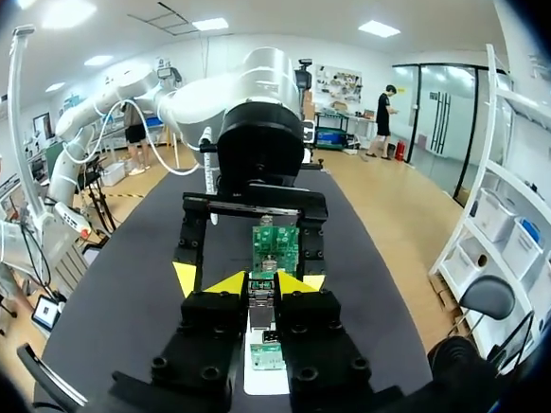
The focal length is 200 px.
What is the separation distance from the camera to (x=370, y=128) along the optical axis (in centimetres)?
403.0

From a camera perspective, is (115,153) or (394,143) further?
(394,143)

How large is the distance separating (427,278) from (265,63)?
171.7 centimetres

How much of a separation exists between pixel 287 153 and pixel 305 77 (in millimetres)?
2464

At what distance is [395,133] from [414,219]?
10.243ft

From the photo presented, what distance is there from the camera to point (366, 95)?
3685 millimetres

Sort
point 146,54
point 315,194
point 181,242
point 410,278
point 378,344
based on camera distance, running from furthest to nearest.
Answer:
point 146,54
point 410,278
point 378,344
point 315,194
point 181,242

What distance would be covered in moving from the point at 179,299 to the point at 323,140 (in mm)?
3941

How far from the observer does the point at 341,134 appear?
374.9cm

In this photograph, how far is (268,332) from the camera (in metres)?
0.115

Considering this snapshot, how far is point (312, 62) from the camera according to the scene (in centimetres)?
330.0

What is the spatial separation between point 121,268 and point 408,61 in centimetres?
539.0

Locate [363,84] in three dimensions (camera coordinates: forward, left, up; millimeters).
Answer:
(3559, -1990, 2703)

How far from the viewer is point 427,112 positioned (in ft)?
9.473

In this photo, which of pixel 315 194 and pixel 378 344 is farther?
pixel 378 344

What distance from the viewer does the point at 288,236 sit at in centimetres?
26.3

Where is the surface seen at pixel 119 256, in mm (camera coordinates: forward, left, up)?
(355, 365, -121)

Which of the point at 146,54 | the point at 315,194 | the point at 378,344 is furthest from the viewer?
the point at 146,54

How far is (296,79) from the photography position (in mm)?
2037

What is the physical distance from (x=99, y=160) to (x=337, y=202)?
1671 millimetres

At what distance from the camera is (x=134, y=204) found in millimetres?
1887

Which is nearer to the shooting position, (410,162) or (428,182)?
(428,182)

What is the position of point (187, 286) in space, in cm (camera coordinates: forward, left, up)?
(14.3, 7.1, -6.6)
